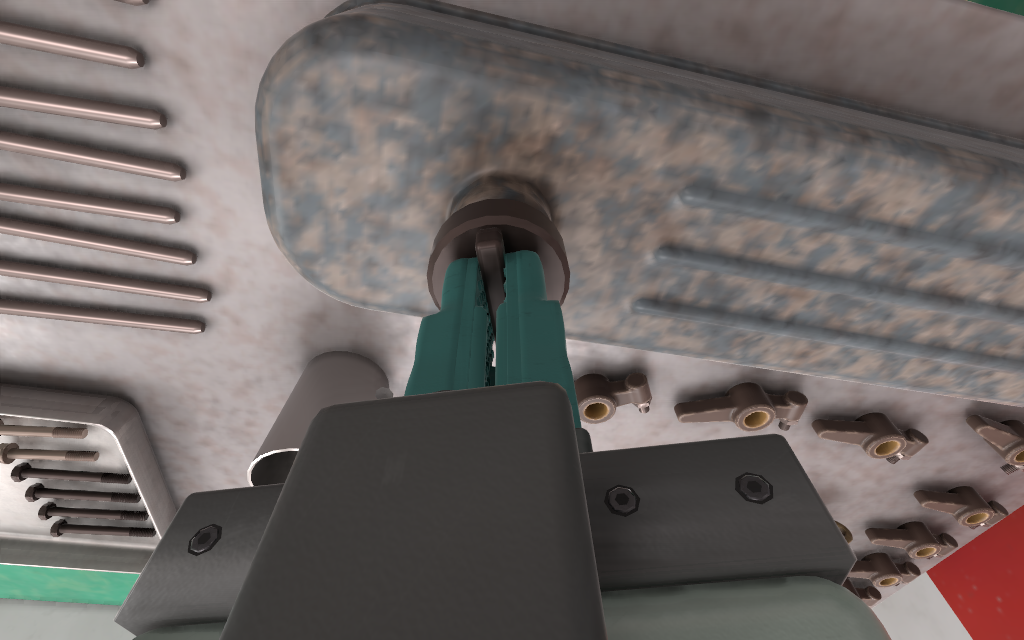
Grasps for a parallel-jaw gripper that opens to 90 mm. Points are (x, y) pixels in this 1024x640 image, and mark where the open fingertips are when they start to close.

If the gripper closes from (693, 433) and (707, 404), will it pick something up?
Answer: No

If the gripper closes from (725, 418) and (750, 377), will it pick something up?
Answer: Yes

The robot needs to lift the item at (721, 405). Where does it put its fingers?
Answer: [[721, 423], [762, 371]]

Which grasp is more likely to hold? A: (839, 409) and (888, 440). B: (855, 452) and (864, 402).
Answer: B

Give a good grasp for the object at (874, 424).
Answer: [[856, 448], [863, 407]]

